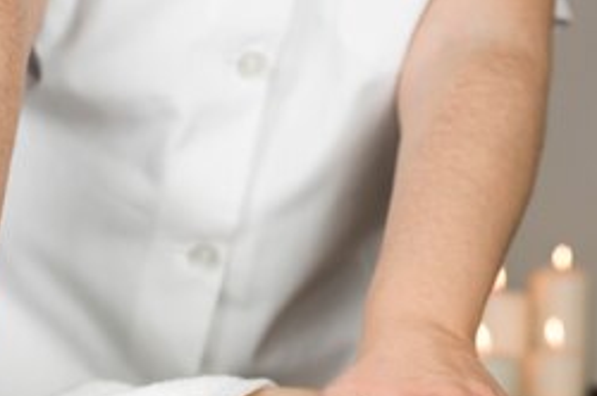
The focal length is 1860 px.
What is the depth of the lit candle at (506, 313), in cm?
321.5
